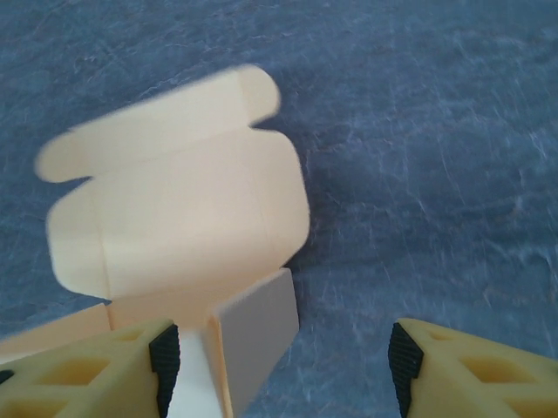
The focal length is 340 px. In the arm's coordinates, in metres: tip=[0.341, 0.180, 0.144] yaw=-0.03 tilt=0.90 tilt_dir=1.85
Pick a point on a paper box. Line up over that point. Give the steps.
Paper box: at (183, 226)
Where the gripper would land: (359, 341)
Error right in the image ~ -0.120 m
Error up in the image ~ 0.080 m
Image right, in the arm's axes = (cos(yaw), sin(yaw)) = (cos(-0.03), sin(-0.03)) = (1.000, -0.030)
Image up, in the arm's axes = (-sin(yaw), cos(yaw)) = (0.030, 1.000)
Move = error right * image right + error up * image up = -0.120 * (1.000, -0.030) + 0.080 * (0.030, 1.000) = (-0.118, 0.084) m
Goal = tip + move = (0.341, 0.180) + (-0.118, 0.084) = (0.223, 0.264) m
Length of the move = sqrt((-0.118)**2 + 0.084**2) = 0.145 m
Lined up before the move (within 0.02 m)? 0.145 >= 0.02, so no
